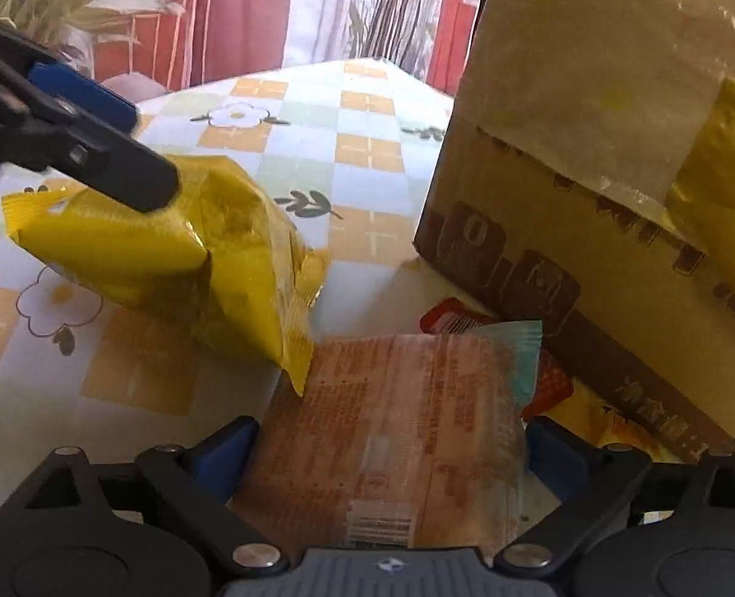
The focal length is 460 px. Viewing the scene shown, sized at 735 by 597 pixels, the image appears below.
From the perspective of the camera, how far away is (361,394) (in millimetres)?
133

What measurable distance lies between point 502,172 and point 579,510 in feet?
0.56

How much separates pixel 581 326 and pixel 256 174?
23.4cm

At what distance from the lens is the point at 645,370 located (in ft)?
0.63

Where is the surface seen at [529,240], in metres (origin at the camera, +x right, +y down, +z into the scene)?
(0.078, -0.028, 0.212)

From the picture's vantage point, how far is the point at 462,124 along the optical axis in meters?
0.21

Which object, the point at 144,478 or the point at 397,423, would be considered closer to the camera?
the point at 144,478

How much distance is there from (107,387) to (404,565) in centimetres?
17.8

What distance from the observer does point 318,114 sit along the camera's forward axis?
401mm

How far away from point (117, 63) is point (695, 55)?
1.539 feet

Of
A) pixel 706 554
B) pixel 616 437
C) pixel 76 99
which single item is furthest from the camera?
pixel 616 437

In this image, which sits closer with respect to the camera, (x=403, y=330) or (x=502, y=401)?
(x=502, y=401)

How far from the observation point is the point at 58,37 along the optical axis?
302 mm

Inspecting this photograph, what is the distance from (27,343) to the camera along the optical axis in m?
0.19

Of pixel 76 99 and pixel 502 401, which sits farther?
pixel 76 99

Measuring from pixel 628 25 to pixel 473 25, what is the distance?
2.255 feet

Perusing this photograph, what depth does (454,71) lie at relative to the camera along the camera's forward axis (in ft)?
2.44

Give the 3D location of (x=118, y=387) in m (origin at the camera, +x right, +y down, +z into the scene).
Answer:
(-0.112, 0.039, 0.184)

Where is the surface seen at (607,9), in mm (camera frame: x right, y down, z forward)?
(89, -111, 133)

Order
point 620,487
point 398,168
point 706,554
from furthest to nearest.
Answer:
point 398,168, point 620,487, point 706,554

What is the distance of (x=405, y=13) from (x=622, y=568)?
0.71 meters

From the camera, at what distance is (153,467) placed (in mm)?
80

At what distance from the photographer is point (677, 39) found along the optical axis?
0.391 feet
